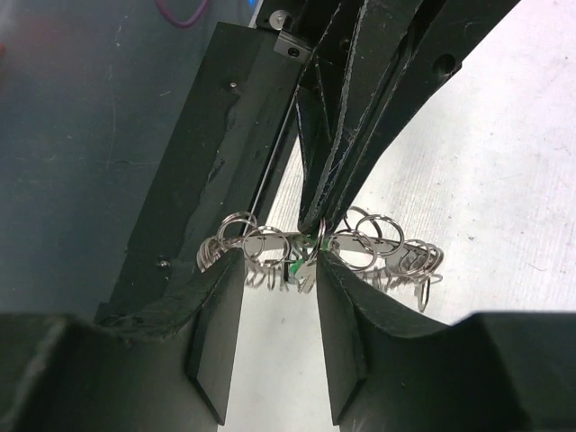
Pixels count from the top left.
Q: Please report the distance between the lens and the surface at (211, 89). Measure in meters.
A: 0.466 m
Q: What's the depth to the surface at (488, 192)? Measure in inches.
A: 15.2 in
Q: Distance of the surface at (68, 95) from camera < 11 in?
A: no
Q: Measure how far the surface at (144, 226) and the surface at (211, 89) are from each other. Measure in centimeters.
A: 19.7 cm
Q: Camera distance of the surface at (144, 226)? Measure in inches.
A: 17.4 in
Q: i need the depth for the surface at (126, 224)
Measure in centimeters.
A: 44.8 cm
